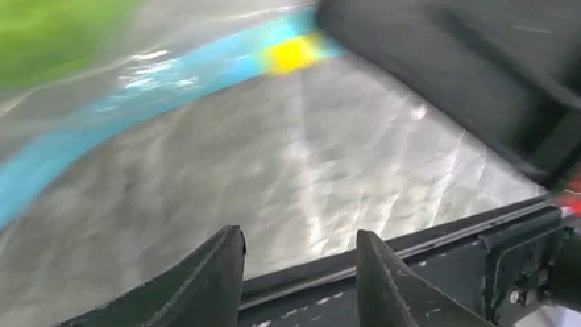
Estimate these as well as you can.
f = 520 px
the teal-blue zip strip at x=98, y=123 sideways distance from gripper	left 2.8 inches
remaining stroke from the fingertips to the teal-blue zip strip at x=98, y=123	1.8 inches
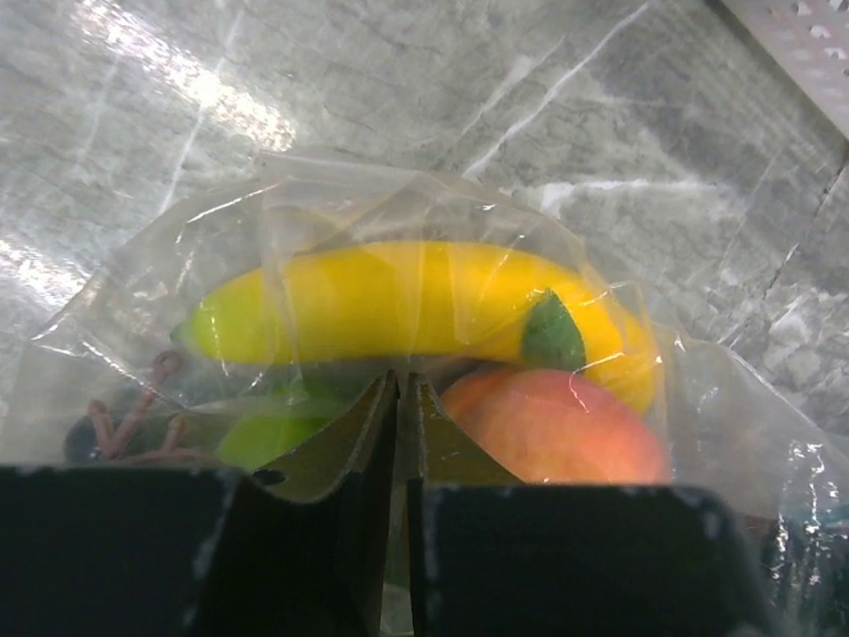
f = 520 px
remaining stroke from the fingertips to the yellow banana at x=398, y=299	0.7 inches
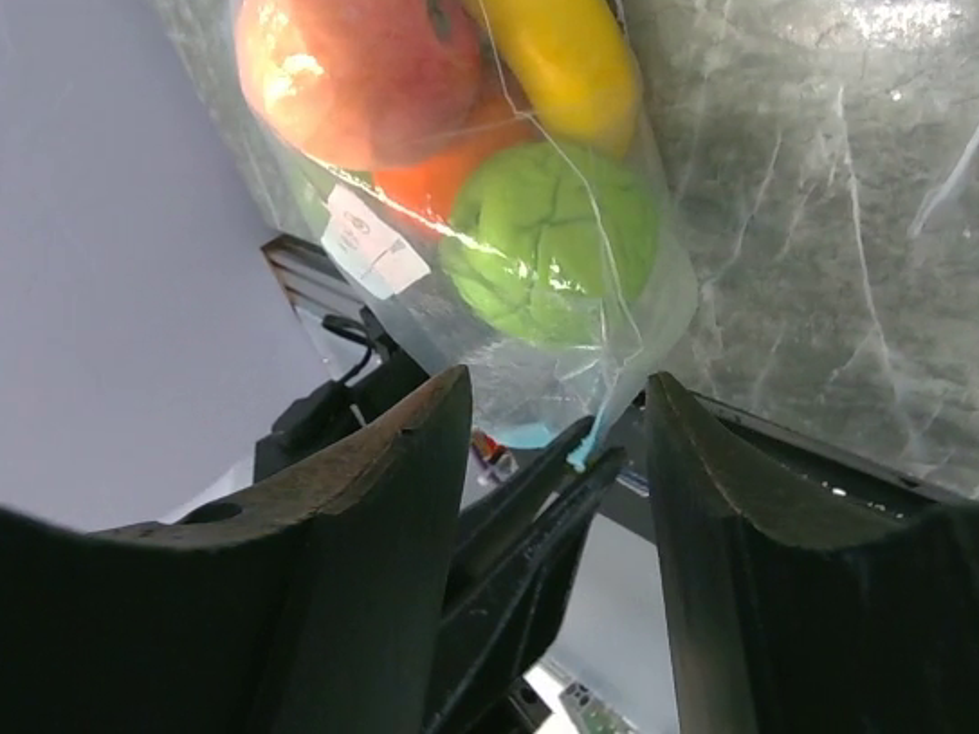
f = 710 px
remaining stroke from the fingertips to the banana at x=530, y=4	4.4 inches
